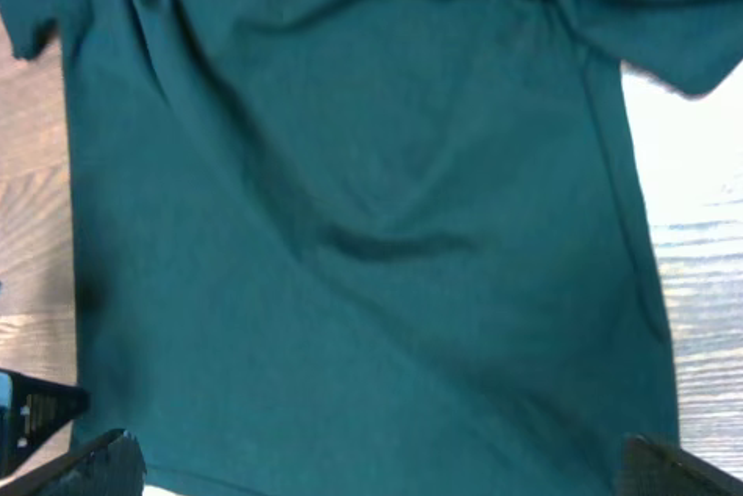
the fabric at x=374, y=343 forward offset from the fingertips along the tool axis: 0.220 metres
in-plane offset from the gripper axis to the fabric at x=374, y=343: left 0.004 metres, down 0.114 metres
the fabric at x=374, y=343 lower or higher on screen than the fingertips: higher
